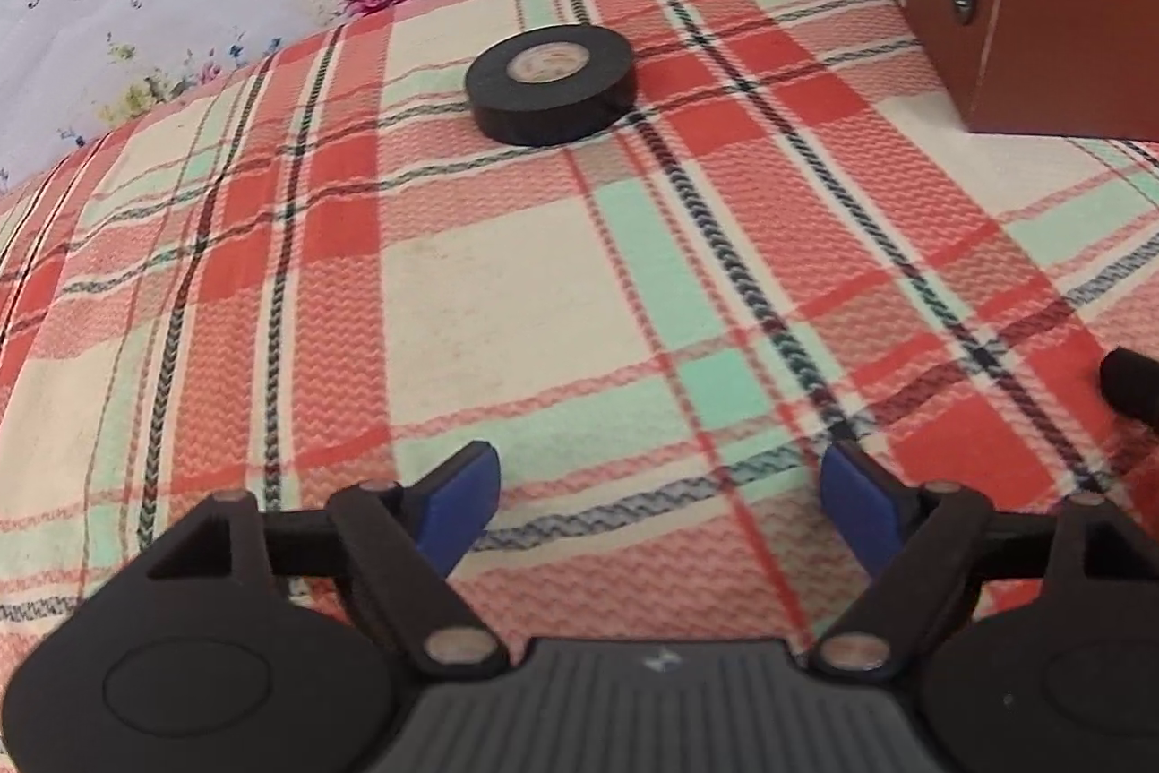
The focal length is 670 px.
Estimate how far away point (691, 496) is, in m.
0.15
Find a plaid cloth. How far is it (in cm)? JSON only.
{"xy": [294, 284], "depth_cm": 21.3}
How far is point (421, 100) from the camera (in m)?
0.29
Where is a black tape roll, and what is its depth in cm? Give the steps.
Pixel: (547, 86)
Edge pixels: (469, 102), (634, 69)
Apparent span = √((634 - 469)² + (102 - 69)²) = 168 px
Physical span ≈ 6.9 cm
Depth = focal length × physical span / apparent span = 670 × 6.9 / 168 = 27.5 cm
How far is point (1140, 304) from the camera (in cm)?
17.4
